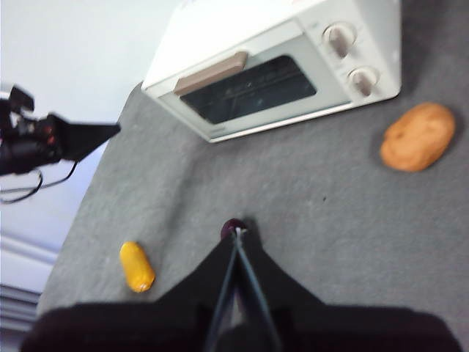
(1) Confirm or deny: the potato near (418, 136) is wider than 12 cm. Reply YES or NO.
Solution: NO.
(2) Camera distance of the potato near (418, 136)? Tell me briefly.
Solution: The range from the camera to the potato near (418, 136) is 38.0 cm.
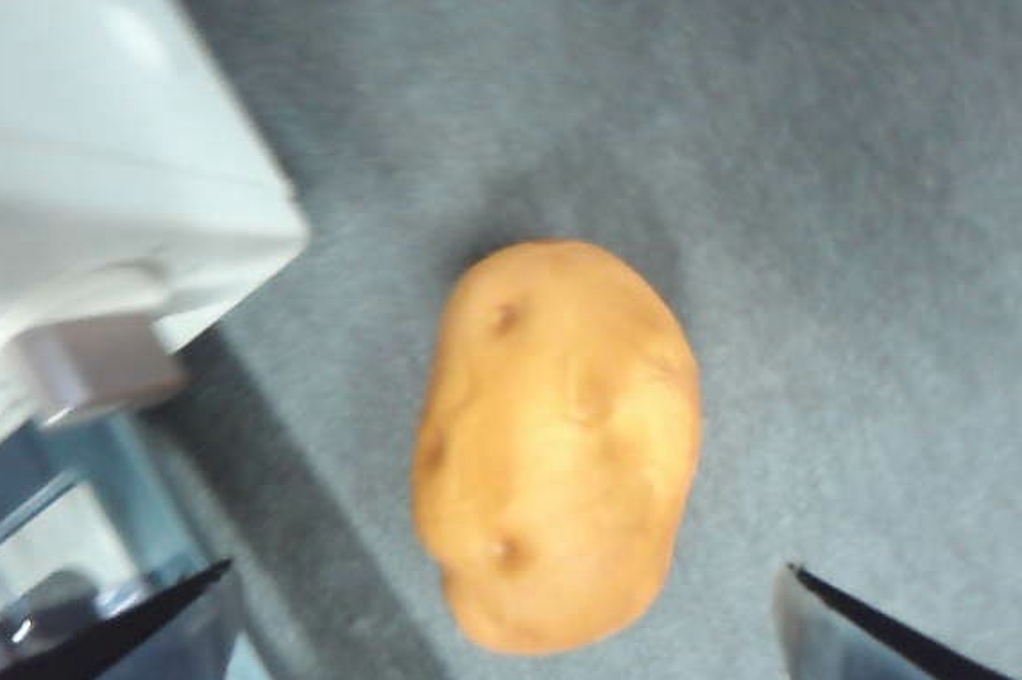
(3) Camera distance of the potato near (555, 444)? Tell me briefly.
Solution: The range from the camera to the potato near (555, 444) is 16.3 cm.
